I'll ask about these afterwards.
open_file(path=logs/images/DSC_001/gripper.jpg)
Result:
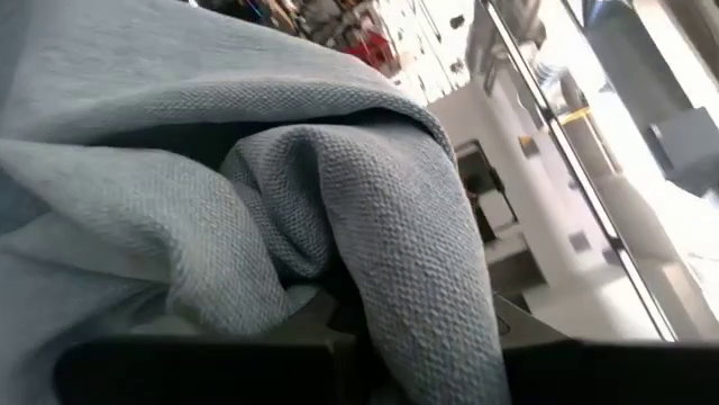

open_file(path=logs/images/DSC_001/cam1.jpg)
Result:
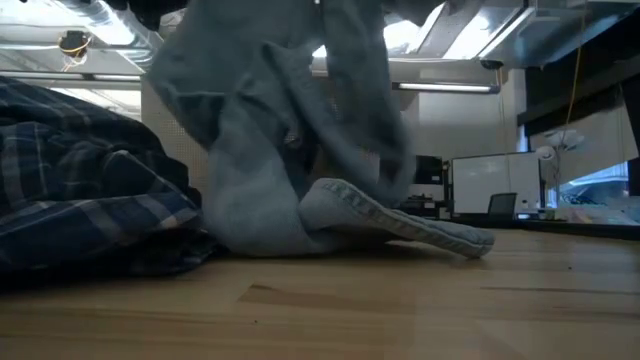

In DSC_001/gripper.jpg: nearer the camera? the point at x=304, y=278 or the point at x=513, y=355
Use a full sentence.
Of the point at x=304, y=278 and the point at x=513, y=355, the one in front from the camera's view is the point at x=513, y=355.
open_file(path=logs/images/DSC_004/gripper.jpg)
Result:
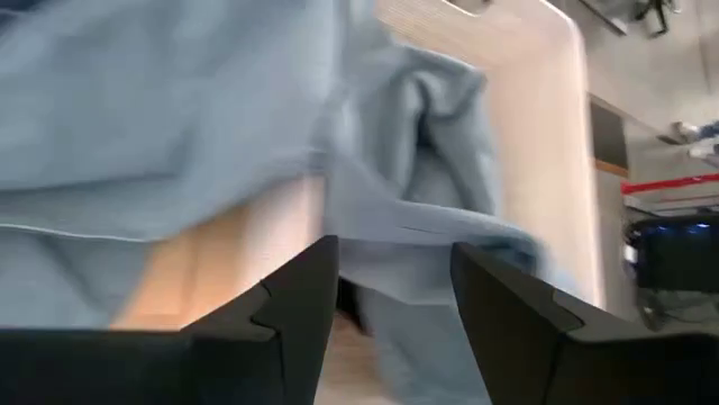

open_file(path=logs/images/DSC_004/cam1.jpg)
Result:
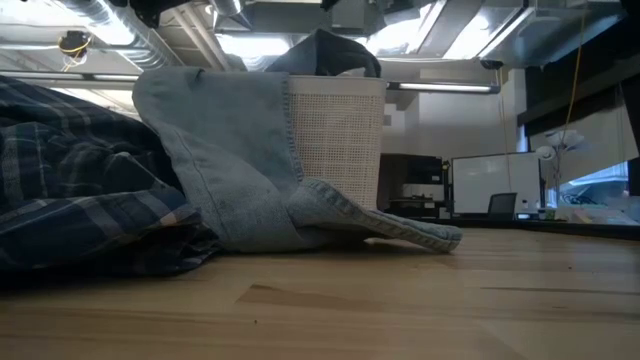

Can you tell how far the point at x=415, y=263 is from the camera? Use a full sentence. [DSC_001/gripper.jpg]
Along the camera's viewing axis, the point at x=415, y=263 is 6.7 cm out.
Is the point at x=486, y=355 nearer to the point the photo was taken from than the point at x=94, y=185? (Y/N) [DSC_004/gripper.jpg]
Y.
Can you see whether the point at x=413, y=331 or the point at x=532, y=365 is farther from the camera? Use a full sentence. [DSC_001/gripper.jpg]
Seen from the camera, of the point at x=413, y=331 and the point at x=532, y=365 the further one is the point at x=413, y=331.
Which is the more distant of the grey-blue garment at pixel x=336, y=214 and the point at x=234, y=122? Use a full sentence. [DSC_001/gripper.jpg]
Seen from the camera, of the grey-blue garment at pixel x=336, y=214 and the point at x=234, y=122 the further one is the point at x=234, y=122.
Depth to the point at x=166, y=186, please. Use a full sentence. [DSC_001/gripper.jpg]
The scene depth at the point at x=166, y=186 is 8.4 cm.
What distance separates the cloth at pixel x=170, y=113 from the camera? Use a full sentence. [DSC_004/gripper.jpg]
The cloth at pixel x=170, y=113 lies at roughly 30.1 cm from the camera.
